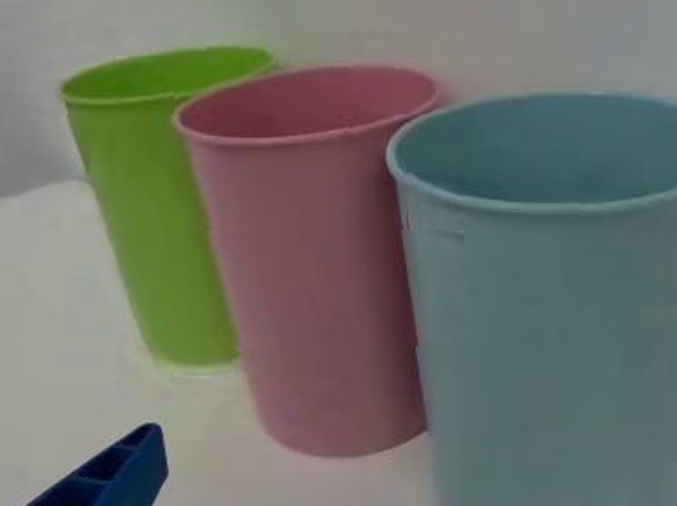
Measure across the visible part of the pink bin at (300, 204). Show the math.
Physical size: about 26.5 cm
Edges: (296, 71), (401, 441)
Apparent size = sqrt((401 - 296)^2 + (441 - 71)^2) = 385 px
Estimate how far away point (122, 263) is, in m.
0.559
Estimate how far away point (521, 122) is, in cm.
40.7
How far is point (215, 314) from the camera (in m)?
0.556
